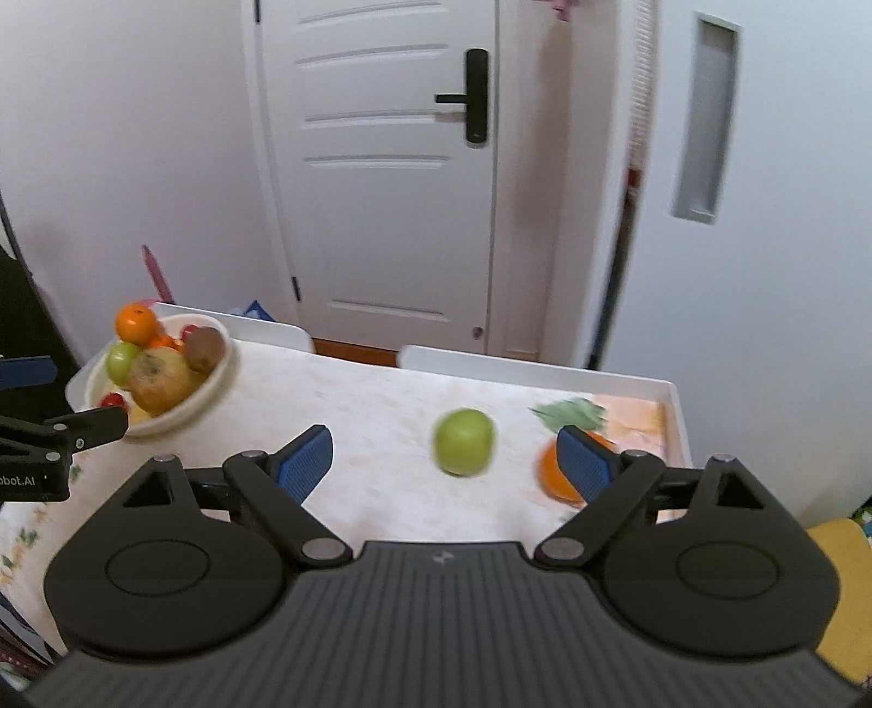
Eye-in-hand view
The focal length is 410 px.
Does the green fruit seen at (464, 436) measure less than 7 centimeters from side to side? yes
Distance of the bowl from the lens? 36 centimeters
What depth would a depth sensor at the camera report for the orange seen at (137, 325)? 39 centimeters
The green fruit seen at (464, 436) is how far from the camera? 30 centimeters
